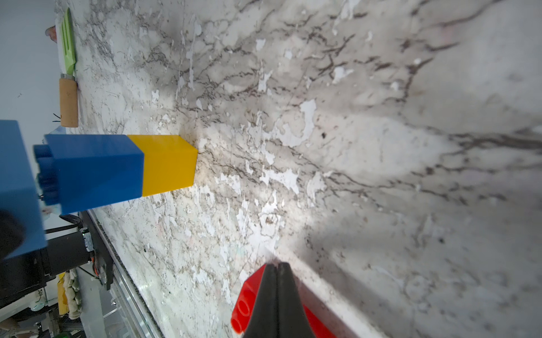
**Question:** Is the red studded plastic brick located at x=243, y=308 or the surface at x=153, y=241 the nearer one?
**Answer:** red studded plastic brick located at x=243, y=308

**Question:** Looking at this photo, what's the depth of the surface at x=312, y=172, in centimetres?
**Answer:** 10

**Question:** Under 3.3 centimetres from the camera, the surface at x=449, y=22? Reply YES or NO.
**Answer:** NO.

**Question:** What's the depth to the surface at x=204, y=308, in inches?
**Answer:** 7

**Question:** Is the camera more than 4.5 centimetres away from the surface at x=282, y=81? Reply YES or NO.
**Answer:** YES.

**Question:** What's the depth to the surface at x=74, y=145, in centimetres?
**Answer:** 11

